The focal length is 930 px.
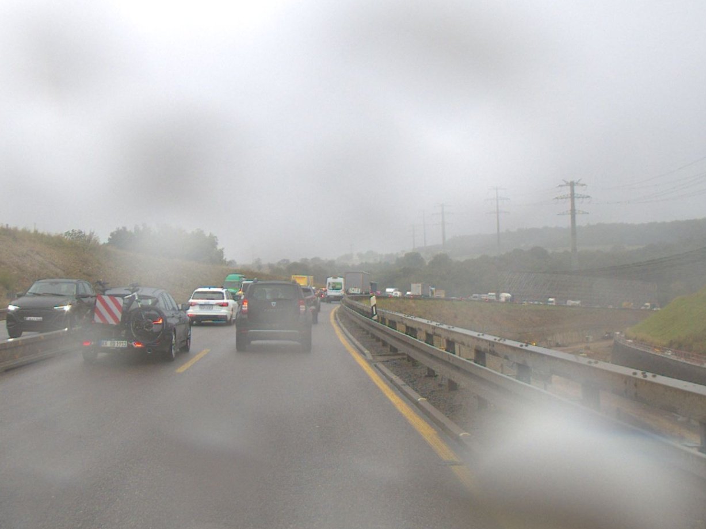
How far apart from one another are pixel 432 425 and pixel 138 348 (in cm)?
781

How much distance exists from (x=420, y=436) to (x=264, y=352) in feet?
38.3

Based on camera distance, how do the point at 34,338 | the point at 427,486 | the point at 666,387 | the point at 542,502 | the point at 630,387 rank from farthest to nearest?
the point at 34,338 → the point at 427,486 → the point at 542,502 → the point at 630,387 → the point at 666,387

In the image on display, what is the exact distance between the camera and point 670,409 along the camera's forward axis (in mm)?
5519

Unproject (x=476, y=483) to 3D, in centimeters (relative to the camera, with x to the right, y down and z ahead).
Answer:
(97, 165, 738)

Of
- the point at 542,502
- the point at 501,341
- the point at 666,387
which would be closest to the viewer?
the point at 666,387

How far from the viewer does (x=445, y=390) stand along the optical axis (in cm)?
1324

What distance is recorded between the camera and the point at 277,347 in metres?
21.1

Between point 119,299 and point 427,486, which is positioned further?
point 119,299

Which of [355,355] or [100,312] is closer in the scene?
[100,312]

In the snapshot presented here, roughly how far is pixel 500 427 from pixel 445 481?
2240 mm

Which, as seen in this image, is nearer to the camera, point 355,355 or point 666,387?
point 666,387

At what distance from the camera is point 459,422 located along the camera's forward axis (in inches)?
406

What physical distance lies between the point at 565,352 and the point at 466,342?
3.74 meters

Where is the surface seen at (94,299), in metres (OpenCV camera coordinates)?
(-4.67, 0.59, 16.54)

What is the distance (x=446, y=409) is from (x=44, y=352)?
1005 cm

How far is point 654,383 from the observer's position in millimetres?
5843

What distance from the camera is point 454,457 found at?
336 inches

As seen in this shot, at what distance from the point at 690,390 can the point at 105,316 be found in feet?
42.5

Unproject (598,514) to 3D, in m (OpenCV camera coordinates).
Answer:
(1.61, 1.56, 6.18)

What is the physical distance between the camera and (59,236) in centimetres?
1637

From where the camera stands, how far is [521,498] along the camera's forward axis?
6823 millimetres

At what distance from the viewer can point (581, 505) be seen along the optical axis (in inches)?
251
